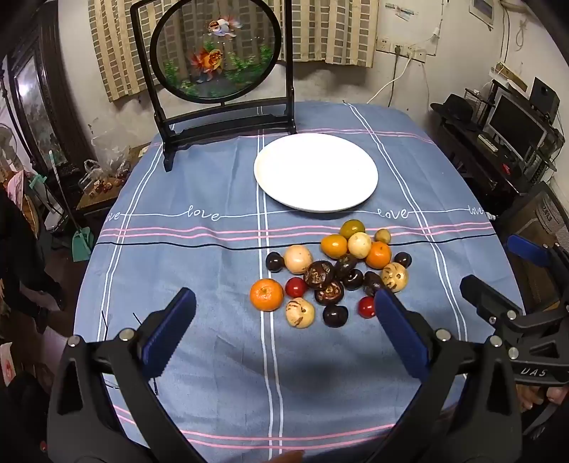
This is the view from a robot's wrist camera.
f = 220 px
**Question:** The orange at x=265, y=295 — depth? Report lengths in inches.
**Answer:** 10.9 in

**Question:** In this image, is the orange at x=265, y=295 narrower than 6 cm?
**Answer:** yes

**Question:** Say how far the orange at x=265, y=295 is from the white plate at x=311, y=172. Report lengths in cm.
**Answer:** 28.7 cm

